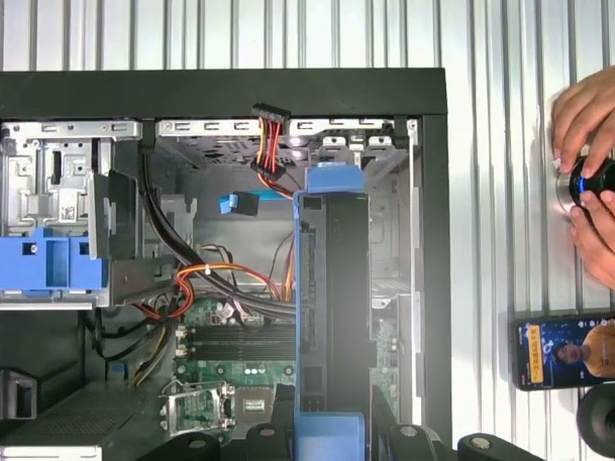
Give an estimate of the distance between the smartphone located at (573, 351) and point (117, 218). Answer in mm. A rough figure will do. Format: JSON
{"estimate_mm": 485}
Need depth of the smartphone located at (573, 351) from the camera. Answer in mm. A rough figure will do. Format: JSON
{"estimate_mm": 439}
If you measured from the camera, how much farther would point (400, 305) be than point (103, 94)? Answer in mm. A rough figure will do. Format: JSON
{"estimate_mm": 141}
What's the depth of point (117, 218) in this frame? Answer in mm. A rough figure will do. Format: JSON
{"estimate_mm": 307}
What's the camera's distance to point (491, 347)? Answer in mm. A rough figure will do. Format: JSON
{"estimate_mm": 454}
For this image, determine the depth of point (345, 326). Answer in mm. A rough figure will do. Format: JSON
{"estimate_mm": 131}
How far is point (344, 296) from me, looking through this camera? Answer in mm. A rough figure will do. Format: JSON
{"estimate_mm": 132}
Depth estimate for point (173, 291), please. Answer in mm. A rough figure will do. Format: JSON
{"estimate_mm": 426}
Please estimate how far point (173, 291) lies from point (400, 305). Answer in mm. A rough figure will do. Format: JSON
{"estimate_mm": 245}
